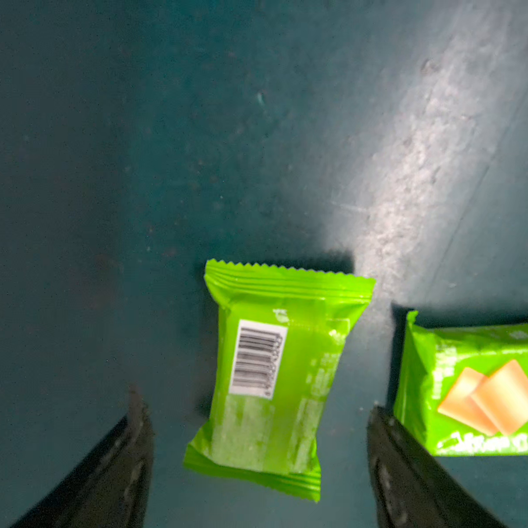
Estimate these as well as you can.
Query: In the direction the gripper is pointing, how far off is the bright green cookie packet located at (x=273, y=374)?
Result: 6 millimeters.
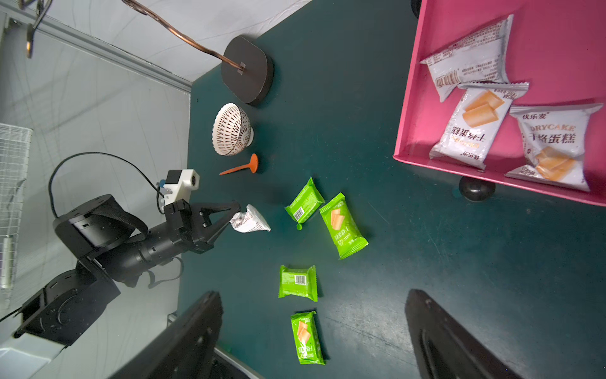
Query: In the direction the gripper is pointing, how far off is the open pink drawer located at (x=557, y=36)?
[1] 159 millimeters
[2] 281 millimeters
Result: [1]
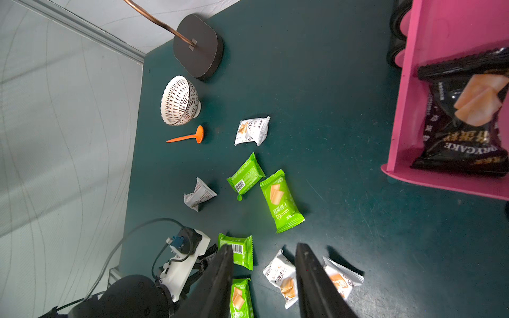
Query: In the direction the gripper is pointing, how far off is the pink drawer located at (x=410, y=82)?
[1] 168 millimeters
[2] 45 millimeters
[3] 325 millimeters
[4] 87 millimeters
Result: [4]
